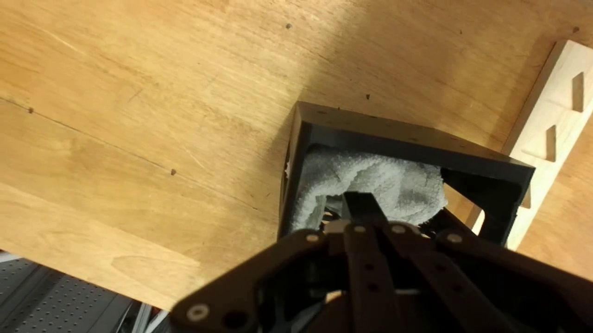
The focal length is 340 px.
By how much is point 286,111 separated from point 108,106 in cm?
15.9

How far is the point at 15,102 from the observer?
301mm

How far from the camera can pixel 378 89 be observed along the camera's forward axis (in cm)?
30.6

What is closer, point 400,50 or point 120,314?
point 400,50

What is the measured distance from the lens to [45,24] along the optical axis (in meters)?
0.28

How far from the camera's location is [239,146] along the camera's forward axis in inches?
12.48

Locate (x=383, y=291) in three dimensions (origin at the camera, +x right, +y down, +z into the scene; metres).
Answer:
(0.022, 0.032, 0.087)

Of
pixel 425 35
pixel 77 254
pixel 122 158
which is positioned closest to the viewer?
pixel 425 35

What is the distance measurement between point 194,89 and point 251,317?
254 mm

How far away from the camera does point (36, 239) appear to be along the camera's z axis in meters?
0.34

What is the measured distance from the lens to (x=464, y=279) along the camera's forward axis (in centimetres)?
9.2

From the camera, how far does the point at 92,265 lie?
0.35 meters

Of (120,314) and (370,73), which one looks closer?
(370,73)

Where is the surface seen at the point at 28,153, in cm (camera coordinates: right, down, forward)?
(-24.9, -1.4, 31.4)

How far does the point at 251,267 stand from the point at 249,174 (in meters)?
0.23

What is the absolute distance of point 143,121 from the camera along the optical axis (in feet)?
1.01

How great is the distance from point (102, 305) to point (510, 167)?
45.80 inches

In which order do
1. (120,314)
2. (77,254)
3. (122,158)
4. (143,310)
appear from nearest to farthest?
(122,158)
(77,254)
(120,314)
(143,310)

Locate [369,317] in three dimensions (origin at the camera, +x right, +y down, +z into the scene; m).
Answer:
(0.016, 0.033, 0.075)

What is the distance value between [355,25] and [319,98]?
0.07 meters

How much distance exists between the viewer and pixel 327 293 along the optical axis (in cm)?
12.5

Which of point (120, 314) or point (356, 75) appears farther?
point (120, 314)

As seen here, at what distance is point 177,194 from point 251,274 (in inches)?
9.86
